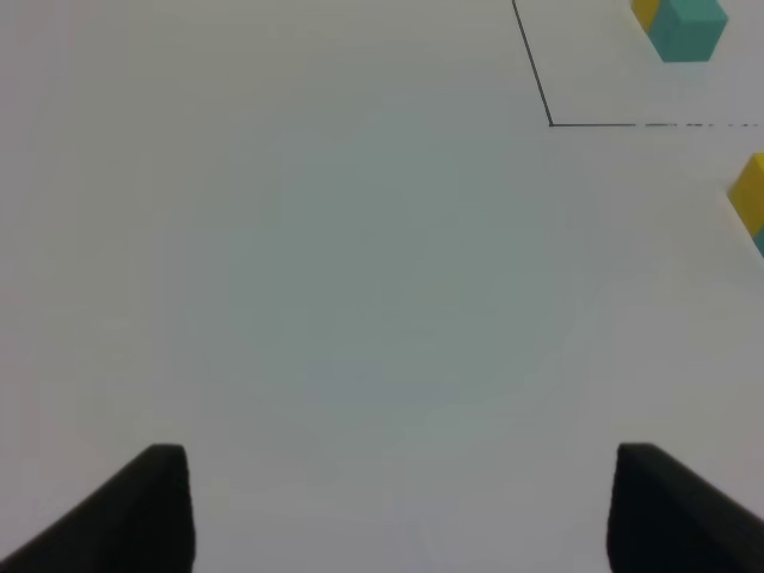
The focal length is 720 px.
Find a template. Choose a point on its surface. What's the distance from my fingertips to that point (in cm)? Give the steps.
Where the fingertips would meet: pixel (408, 467), depth ≈ 12.4 cm
Template: pixel (683, 26), depth ≈ 49.6 cm
Forward = object depth - fingertip depth = 49.6 - 12.4 = 37.2 cm
Right of the fingertips ≈ 19.6 cm
Down from the fingertips ≈ -20.9 cm
Distance = √(forward² + right² + down²) = √(37.2² + 19.6² + (-20.9)²) = 47.0 cm
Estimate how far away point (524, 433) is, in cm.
32.8
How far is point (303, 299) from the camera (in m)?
0.369
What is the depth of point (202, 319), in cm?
35.7
